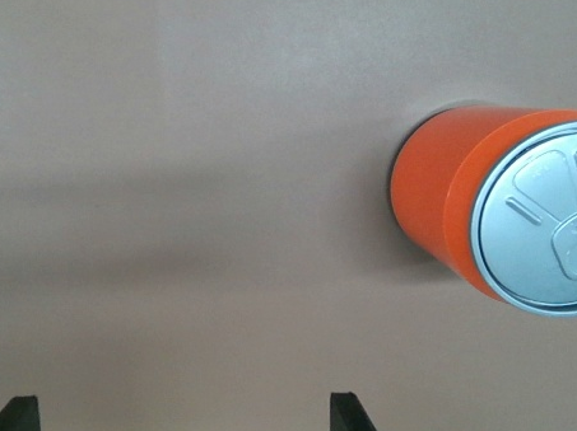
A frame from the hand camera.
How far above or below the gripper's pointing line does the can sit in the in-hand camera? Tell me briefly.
Target offset 5.5 cm up.
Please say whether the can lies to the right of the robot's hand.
yes
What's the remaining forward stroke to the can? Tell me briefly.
About 23.7 cm.
